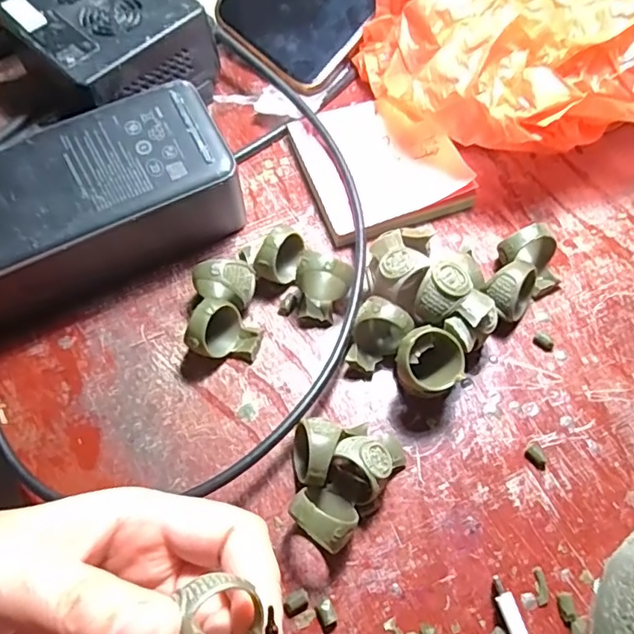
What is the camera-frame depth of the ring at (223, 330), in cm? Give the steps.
Edges: (184, 333), (261, 333)
Physical size across the line of sight ~ 3.4 cm
Size in the image = 261 - 184 = 77 px
Focal length ~ 550 px
Distance = focal length * physical size / size in the image = 550 * 3.4 / 77 = 24.3 cm
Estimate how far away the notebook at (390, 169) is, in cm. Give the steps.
Edges: (308, 186), (453, 144)
Physical size across the line of sight ~ 7.9 cm
Size in the image = sqrt((453 - 308)**2 + (186 - 144)**2) = 151 px
Distance = focal length * physical size / size in the image = 550 * 7.9 / 151 = 28.8 cm
